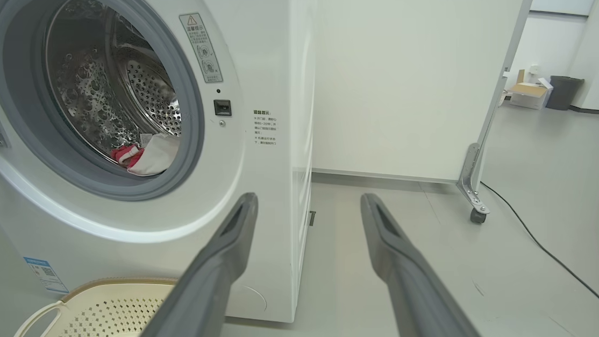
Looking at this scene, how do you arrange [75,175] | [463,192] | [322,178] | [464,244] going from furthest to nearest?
[322,178], [463,192], [464,244], [75,175]

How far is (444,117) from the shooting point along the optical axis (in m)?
0.897

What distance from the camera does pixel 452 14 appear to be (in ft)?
2.508

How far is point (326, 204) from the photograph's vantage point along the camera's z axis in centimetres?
97.4

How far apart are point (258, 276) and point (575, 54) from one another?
3.494 m

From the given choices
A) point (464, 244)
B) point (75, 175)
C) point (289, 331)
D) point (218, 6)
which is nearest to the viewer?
point (218, 6)

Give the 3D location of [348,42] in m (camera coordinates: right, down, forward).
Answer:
(0.146, -0.378, 0.836)

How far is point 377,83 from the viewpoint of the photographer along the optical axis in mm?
879

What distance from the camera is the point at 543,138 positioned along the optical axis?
172.5 cm

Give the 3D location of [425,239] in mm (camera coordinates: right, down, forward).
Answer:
(401, 225, 817)

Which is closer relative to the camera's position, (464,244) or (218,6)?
(218,6)

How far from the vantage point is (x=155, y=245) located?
447 millimetres

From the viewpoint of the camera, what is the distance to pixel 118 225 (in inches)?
18.01

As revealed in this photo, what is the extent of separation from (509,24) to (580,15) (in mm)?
2659

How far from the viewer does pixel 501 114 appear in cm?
223.9

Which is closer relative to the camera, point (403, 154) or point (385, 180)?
point (403, 154)

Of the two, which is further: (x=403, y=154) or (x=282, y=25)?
(x=403, y=154)

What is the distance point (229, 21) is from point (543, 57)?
3407mm

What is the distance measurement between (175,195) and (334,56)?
66.4 cm

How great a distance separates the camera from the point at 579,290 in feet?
2.095

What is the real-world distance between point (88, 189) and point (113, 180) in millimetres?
39

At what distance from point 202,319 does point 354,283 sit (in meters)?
0.667

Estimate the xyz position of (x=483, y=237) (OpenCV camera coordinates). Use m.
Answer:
(0.601, 0.224, 0.831)
